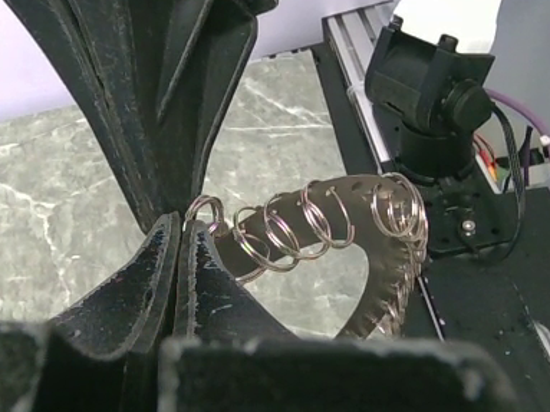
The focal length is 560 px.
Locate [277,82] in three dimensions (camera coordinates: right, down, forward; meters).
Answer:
(0.003, -0.149, 0.674)

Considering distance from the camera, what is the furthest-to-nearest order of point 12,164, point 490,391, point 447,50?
point 12,164 > point 447,50 > point 490,391

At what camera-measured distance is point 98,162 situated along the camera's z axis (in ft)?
2.082

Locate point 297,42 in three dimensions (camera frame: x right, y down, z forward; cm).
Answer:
(3.1, -22.3, 76.0)

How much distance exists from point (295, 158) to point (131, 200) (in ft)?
1.412

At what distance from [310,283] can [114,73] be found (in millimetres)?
364

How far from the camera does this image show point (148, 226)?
16.5 cm

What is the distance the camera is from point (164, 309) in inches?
3.44

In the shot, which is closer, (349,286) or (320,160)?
(349,286)

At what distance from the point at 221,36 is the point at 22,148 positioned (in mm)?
578

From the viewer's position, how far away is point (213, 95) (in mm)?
183

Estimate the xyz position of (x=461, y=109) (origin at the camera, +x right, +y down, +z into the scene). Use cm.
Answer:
(13.7, -7.2, 43.0)

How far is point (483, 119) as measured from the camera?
17.96 inches

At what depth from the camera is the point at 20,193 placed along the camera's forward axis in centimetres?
62.4

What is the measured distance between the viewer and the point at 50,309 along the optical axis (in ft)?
1.683

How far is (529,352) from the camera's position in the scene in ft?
1.391

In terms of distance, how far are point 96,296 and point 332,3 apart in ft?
2.301

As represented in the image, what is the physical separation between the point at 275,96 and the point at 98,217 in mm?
246

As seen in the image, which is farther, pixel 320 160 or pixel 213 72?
pixel 320 160

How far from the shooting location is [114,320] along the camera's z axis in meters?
0.081

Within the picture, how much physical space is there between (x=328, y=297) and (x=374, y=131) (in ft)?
0.650

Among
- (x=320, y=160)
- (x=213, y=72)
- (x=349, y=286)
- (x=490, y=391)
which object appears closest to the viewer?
(x=490, y=391)
